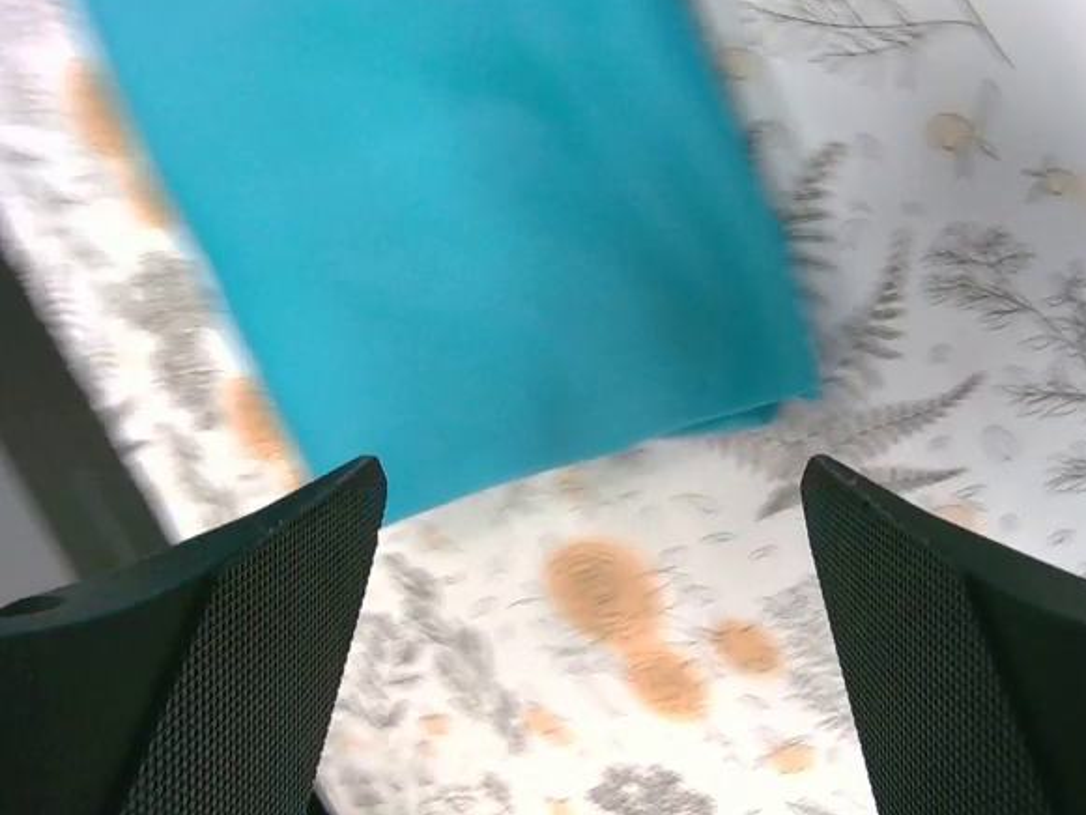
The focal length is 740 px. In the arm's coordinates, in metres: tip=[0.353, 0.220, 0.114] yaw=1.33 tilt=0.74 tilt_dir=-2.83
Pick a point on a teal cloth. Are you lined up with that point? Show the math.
Teal cloth: at (445, 144)
Where the gripper would land if it went straight down: (698, 391)
Offset right in the picture ≈ -0.075 m
Offset up in the picture ≈ 0.068 m
Picture right, in the arm's axes = (cos(yaw), sin(yaw)) = (cos(1.33), sin(1.33)) = (0.238, 0.971)
Picture up, in the arm's axes = (-sin(yaw), cos(yaw)) = (-0.971, 0.238)
Move = offset right * picture right + offset up * picture up = -0.075 * (0.238, 0.971) + 0.068 * (-0.971, 0.238) = (-0.084, -0.057) m
New position = tip + move = (0.353, 0.220) + (-0.084, -0.057) = (0.269, 0.163) m
Length of the move = sqrt((-0.084)^2 + (-0.057)^2) = 0.102 m
Lined up (within 0.02 m)? 0.102 >= 0.02, so no
